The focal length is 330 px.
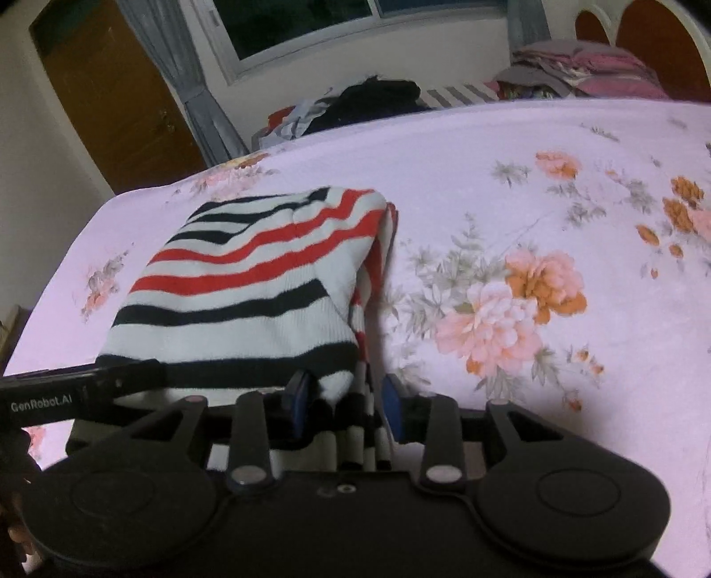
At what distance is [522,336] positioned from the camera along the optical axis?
0.184m

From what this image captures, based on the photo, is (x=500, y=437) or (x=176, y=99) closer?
(x=500, y=437)

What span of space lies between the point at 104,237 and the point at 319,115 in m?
0.906

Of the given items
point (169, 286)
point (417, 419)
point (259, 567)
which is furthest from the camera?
point (169, 286)

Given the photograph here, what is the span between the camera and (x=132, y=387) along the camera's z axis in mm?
150

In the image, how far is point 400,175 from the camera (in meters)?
0.337

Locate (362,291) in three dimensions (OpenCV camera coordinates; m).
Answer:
(0.009, -0.007, 0.209)

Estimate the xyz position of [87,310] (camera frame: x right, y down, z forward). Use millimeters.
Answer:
(-358, 12, 351)

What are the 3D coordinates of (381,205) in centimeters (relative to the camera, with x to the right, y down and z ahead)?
(2.7, -7.7, 25.6)

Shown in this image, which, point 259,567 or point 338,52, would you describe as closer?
point 259,567

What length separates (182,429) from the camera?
0.229 ft

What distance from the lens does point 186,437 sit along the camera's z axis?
0.216ft

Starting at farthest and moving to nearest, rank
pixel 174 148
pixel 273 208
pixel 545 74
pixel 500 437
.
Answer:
pixel 174 148, pixel 545 74, pixel 273 208, pixel 500 437

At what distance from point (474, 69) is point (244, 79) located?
1.271 m

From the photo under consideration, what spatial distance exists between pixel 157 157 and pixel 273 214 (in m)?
2.070

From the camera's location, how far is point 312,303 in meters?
0.176

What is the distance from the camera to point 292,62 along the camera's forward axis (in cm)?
142.5

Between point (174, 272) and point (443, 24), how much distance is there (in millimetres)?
1866

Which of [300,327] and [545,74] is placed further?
[545,74]

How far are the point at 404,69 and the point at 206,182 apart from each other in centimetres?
150.8

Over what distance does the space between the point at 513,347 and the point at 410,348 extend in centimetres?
6.4

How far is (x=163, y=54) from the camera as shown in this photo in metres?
1.164

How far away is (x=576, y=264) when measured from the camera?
0.660 feet
